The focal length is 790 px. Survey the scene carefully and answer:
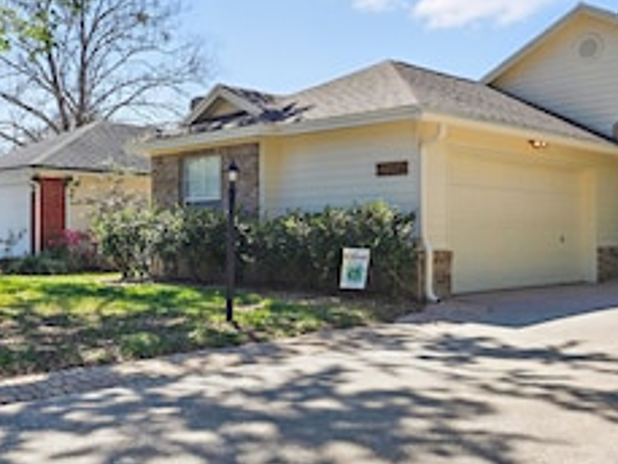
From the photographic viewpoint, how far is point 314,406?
18.8ft

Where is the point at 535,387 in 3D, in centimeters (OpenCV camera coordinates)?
(182, 124, 622)

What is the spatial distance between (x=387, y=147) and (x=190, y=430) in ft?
27.5

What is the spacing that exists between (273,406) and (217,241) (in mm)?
8284

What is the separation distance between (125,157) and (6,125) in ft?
38.1

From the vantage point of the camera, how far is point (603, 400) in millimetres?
5720

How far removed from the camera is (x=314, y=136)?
14.0m

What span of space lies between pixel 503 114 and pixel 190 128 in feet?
21.1

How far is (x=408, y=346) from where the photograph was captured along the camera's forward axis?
8266 millimetres

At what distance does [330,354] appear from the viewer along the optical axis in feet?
25.7

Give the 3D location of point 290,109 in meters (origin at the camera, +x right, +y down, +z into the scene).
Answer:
(-0.32, -2.33, 14.93)

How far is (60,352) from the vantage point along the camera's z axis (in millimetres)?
7584

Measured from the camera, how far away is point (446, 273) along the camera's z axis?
41.0ft

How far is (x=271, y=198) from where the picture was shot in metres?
14.7

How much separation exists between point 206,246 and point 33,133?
2040 cm

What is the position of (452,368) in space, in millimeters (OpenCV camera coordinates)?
(1302, 1223, 7052)

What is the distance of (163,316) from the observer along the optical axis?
979cm
